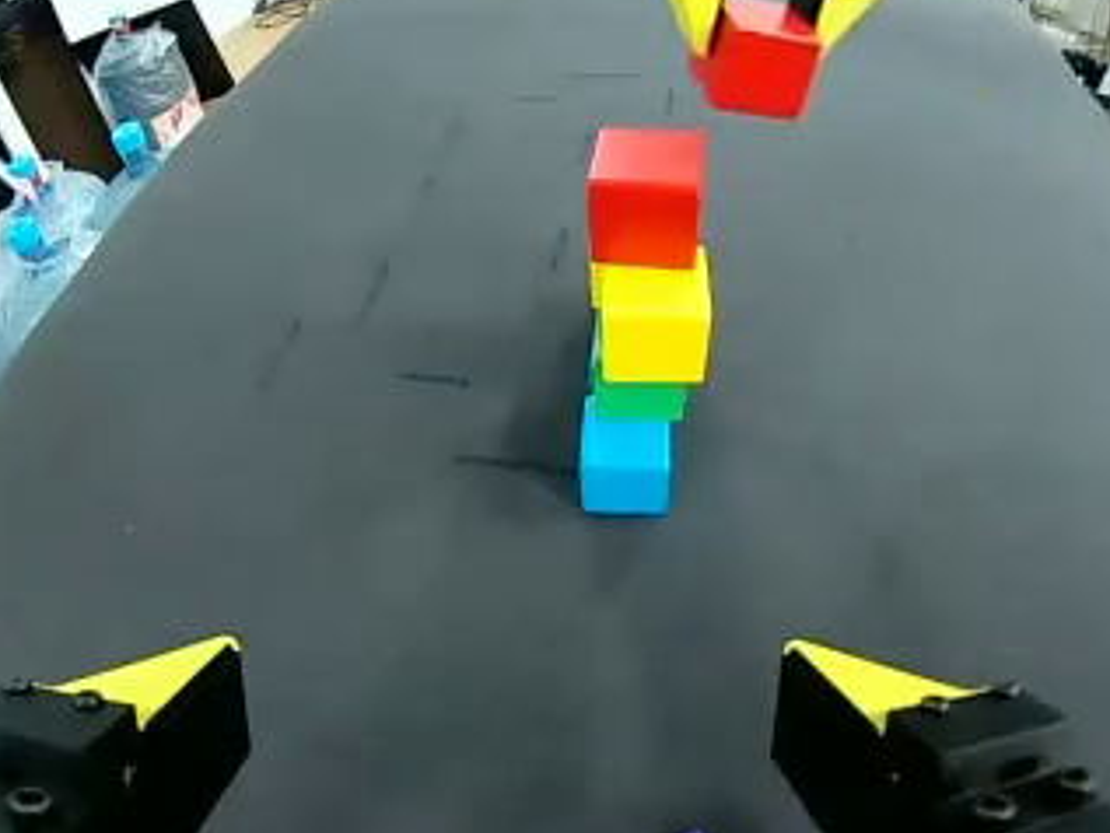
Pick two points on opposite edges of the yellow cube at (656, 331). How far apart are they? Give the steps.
Actual size ≈ 3.4 cm
Edge pixels: (649, 267), (663, 382)
Size in the image = √((663 - 649)² + (382 - 267)²) = 116 px
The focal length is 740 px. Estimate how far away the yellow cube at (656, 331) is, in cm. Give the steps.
Distance from the camera = focal length · actual size / size in the image = 740 · 3.4 / 116 = 21.7 cm
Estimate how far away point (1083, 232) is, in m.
0.323
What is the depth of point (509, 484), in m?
0.275
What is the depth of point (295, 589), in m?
0.256
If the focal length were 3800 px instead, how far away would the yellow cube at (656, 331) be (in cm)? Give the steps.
Distance from the camera = focal length · actual size / size in the image = 3800 · 3.4 / 116 = 111.4 cm
